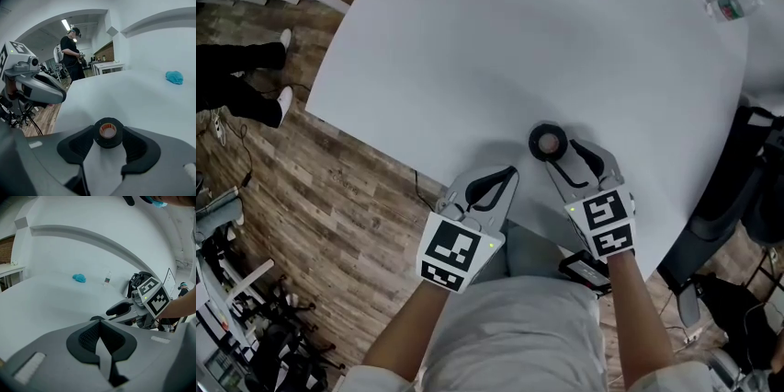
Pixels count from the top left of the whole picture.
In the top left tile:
Query: please estimate depth for the spot at pixel x=85, y=70
Measure in inches.
Result: 203.9 inches
Query: Depth reading at the spot at pixel x=66, y=114? Measure in inches.
Result: 9.3 inches
Query: What's the depth of the roll located at x=108, y=132 in this frame? Measure in inches.
Result: 5.1 inches
Query: Tell me the distance between the roll located at x=108, y=132 and the spot at pixel x=85, y=70. Measure in inches.
Result: 225.6 inches
Query: Which of the spot at pixel x=108, y=113 or the spot at pixel x=102, y=79 is the shorter distance from the camera?
Result: the spot at pixel x=108, y=113
Query: Out of the spot at pixel x=77, y=87 and the spot at pixel x=94, y=144, which is closer in?
Result: the spot at pixel x=94, y=144
Query: Estimate, in the real 3D scene, the distance from the spot at pixel x=78, y=94 to the spot at pixel x=102, y=79. Measure in inches.
Result: 8.8 inches
